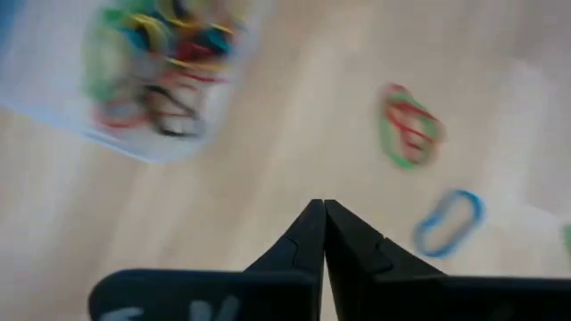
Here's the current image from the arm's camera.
[request] Which of the spot at column 550, row 220 and the spot at column 12, row 205 is the camera farther from?
[reply] the spot at column 550, row 220
[request] Compute the depth of the spot at column 211, row 261 in camera coordinates.
[reply] approx. 9 inches
[request] distance the spot at column 121, row 144 and the spot at column 550, row 220
[reply] approx. 16 inches
